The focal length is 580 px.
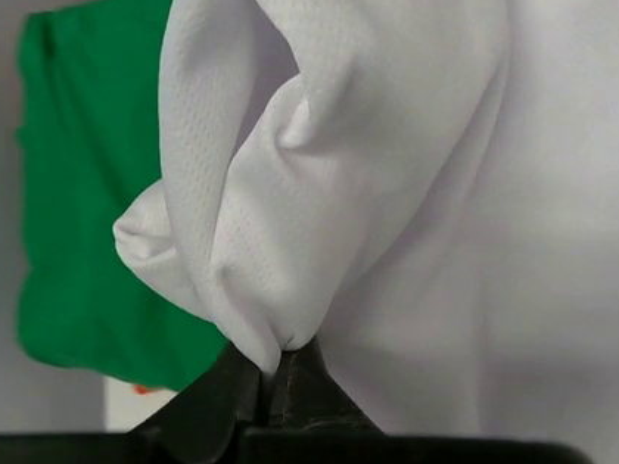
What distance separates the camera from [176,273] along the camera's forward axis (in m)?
0.123

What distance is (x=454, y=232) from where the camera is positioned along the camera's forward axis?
184 mm

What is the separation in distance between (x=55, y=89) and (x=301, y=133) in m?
0.257

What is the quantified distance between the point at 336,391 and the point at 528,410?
129 millimetres

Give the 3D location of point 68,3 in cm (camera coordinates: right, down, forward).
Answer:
(-17.3, -16.4, 42.2)

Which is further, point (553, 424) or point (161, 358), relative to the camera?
point (161, 358)

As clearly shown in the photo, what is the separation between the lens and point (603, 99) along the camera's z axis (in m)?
0.182

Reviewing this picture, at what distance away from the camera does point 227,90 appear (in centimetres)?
11.6

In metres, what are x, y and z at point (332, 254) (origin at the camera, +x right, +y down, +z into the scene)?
(0.005, 0.005, 0.117)

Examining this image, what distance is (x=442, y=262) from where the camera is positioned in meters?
0.182

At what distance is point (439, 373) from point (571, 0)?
120mm

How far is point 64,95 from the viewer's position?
31.4 centimetres

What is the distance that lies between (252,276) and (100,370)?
244 millimetres

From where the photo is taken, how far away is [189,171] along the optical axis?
4.49 inches

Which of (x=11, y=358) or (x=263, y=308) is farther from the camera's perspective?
(x=11, y=358)

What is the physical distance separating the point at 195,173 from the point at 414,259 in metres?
0.084

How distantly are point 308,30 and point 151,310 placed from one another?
0.206 metres

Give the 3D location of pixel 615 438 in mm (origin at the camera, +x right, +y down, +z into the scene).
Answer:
(107, 72, 197)

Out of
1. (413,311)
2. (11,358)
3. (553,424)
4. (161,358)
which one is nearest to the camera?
(413,311)

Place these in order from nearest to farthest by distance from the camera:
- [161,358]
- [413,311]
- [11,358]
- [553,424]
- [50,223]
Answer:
[413,311]
[553,424]
[161,358]
[50,223]
[11,358]

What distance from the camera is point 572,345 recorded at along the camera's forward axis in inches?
7.56

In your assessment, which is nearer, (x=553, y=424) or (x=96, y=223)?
(x=553, y=424)

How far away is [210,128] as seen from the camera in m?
0.114
